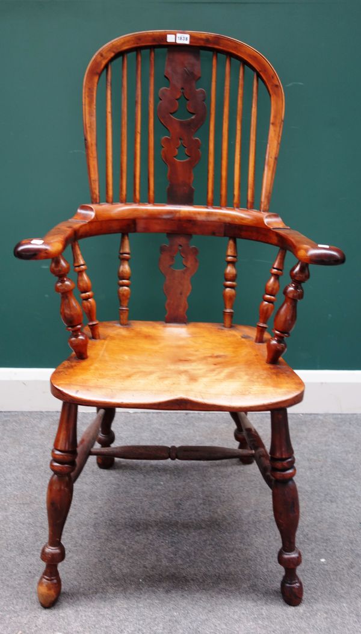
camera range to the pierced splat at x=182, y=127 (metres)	2.3
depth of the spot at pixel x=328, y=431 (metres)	2.7
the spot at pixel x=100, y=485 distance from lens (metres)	2.4
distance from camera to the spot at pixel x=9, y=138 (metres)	2.6
